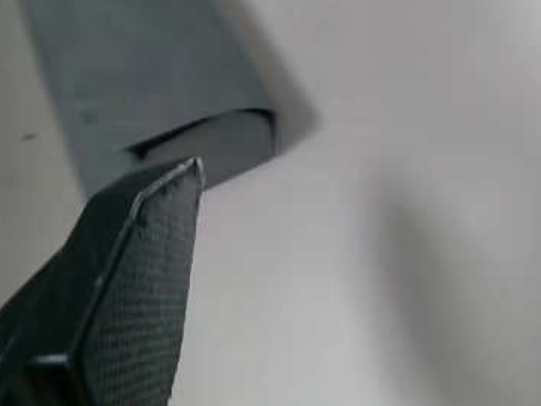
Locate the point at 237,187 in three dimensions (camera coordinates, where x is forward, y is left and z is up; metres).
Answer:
(0.194, 0.010, 0.005)

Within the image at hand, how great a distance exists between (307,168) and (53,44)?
0.089 meters

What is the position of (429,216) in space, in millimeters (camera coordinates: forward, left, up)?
(177, -47, -4)

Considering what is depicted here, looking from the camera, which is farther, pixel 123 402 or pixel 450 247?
pixel 450 247

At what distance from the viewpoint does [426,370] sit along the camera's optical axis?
0.509 ft

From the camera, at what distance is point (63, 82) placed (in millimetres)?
183

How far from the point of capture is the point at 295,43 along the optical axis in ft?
0.721

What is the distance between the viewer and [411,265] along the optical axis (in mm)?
171

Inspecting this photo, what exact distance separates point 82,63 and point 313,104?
0.247ft

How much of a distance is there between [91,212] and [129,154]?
97 millimetres

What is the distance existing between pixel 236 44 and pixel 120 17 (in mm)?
37

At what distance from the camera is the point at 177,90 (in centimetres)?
17.6

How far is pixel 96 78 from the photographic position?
7.14 inches

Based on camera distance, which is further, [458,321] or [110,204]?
[458,321]

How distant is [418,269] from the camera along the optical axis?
170 millimetres

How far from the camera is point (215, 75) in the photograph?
181mm

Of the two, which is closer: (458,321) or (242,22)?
(458,321)

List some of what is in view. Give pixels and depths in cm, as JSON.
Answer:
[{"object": "case", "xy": [125, 37], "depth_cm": 18.7}]
